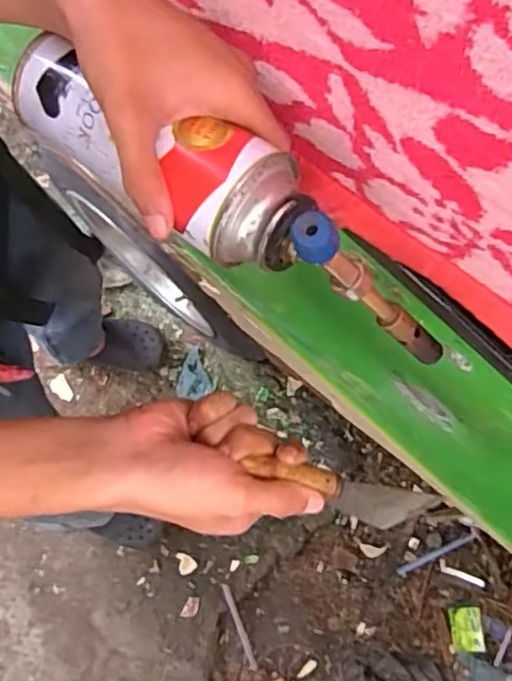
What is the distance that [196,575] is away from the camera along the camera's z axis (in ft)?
4.098

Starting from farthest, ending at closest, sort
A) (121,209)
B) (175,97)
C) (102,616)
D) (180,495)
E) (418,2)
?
(102,616), (121,209), (180,495), (175,97), (418,2)

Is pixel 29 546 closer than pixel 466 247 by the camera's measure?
No

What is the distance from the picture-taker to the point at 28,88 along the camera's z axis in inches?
13.79

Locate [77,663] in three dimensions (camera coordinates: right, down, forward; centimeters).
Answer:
(-33.5, 60.3, 121.8)

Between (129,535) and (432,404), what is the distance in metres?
0.868

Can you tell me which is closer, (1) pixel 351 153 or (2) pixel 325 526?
(1) pixel 351 153

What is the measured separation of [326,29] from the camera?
286 millimetres

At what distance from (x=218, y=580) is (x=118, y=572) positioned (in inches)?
7.58

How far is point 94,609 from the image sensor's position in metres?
1.231

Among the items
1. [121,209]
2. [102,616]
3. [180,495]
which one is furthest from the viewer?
[102,616]

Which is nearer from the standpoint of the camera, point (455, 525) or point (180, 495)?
point (180, 495)

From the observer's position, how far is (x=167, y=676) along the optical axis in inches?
47.90

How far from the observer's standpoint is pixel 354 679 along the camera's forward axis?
1251 mm

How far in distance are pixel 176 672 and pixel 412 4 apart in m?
1.243

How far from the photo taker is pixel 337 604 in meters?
1.277

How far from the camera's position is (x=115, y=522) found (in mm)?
1218

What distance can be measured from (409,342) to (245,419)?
0.106 meters

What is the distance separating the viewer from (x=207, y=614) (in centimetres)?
123.9

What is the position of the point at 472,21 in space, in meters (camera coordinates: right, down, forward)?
(0.078, -0.115, 0.230)

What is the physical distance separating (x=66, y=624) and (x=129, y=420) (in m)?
1.026

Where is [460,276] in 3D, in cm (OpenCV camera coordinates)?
(11.1, -3.5, 35.3)

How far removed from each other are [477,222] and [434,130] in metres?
0.052
